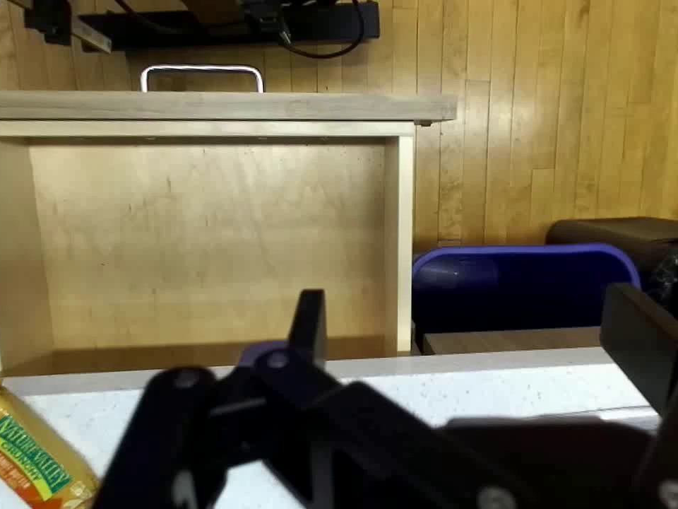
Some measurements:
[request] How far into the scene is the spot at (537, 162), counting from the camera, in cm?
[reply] 124.7 cm or so.
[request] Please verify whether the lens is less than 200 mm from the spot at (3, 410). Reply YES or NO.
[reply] NO
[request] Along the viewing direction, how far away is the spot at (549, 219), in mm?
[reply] Maybe 1278 mm.
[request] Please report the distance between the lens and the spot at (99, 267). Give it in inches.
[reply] I'd estimate 21.1 in.
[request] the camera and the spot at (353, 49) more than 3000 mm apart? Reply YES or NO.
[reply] NO
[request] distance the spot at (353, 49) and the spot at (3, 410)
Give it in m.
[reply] 1.017 m or so.
